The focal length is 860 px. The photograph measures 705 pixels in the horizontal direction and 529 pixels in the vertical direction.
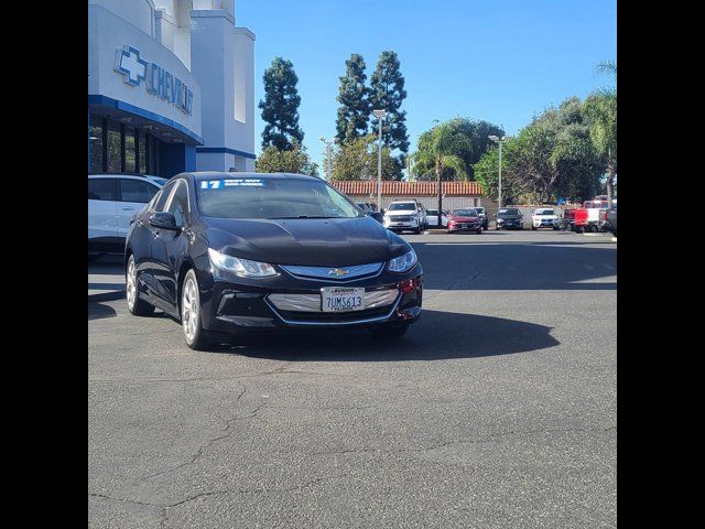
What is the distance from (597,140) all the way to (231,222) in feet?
132

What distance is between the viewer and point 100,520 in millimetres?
3410

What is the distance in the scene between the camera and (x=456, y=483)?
3.81 m

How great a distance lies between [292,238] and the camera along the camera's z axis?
7.03 m

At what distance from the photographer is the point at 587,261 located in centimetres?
1942

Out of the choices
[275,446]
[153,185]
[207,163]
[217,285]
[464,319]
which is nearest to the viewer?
[275,446]

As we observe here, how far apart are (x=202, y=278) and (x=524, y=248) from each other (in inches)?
799

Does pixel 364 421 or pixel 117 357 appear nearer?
pixel 364 421

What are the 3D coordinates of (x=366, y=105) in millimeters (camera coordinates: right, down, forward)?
(1237, -14297, 77000)

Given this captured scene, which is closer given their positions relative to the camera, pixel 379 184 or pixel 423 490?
pixel 423 490

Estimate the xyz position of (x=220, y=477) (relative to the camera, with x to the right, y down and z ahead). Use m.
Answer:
(-0.60, 0.97, 3.92)

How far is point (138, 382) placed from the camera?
5977 millimetres

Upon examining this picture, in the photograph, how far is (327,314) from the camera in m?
6.76

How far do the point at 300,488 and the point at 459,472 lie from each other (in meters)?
0.76

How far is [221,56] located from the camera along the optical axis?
35906mm

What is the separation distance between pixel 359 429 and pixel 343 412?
0.39 metres

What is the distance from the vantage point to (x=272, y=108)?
228 ft

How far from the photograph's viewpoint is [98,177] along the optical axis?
17.2m

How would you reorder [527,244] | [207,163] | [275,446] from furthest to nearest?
[207,163]
[527,244]
[275,446]

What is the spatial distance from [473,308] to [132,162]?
19074mm

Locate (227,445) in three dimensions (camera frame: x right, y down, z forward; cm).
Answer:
(-65, 94, 443)

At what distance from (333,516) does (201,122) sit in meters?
32.2

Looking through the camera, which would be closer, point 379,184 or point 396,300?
point 396,300
